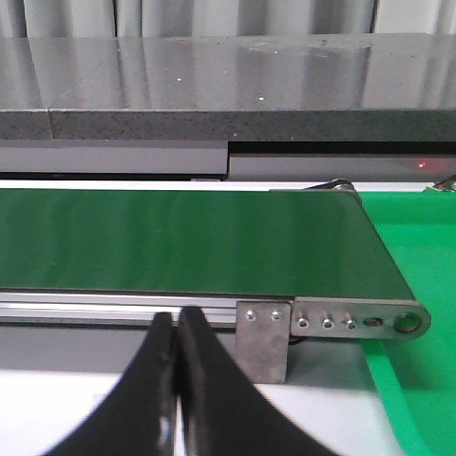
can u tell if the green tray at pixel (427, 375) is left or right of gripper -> Right
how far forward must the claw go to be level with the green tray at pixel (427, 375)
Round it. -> Approx. 0.15 m
